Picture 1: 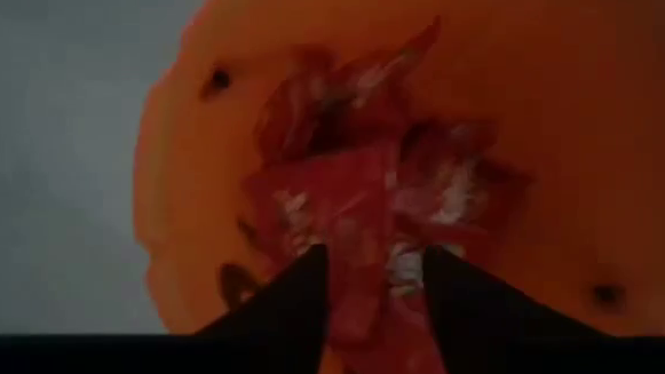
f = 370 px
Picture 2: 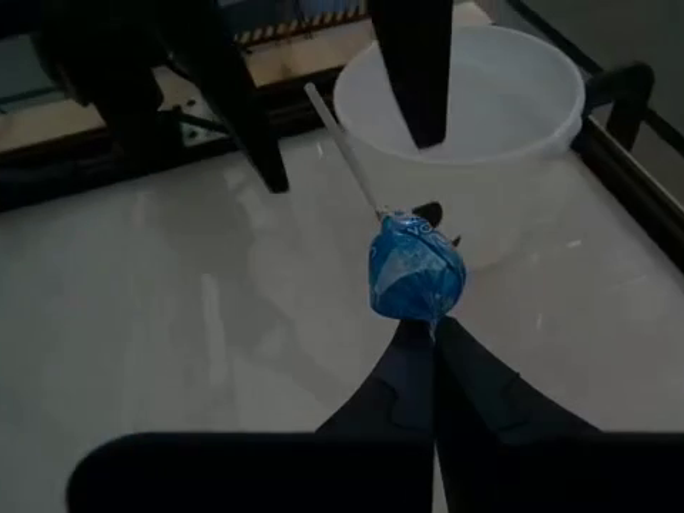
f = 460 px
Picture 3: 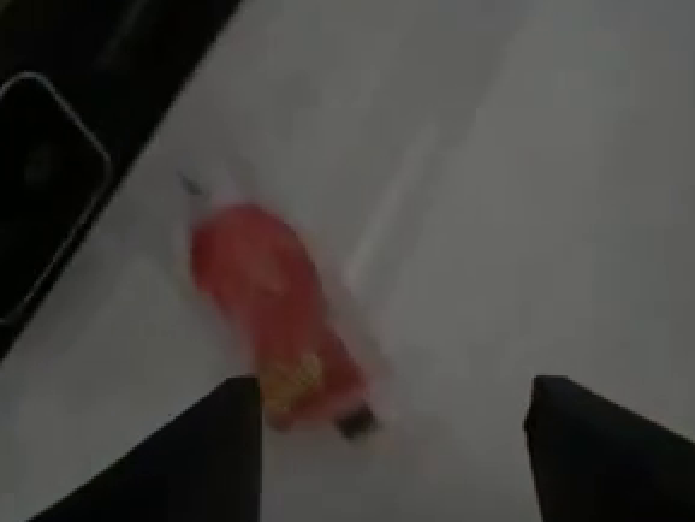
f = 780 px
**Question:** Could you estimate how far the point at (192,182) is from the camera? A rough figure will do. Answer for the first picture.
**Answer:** Close to 13 centimetres.

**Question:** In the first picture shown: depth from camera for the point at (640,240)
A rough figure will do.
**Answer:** The camera is 12 centimetres from the point at (640,240).

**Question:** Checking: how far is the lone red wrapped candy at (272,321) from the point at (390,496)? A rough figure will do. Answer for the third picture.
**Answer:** Close to 4 centimetres.

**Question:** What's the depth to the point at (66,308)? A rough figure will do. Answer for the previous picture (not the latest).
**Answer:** About 37 centimetres.

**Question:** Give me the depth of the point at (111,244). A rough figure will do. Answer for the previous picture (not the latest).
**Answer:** 41 centimetres.

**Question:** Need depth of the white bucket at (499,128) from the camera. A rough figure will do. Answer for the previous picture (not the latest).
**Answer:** It's 33 centimetres away.

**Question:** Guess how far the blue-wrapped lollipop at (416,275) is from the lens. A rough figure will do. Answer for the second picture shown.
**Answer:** The depth is 10 centimetres.

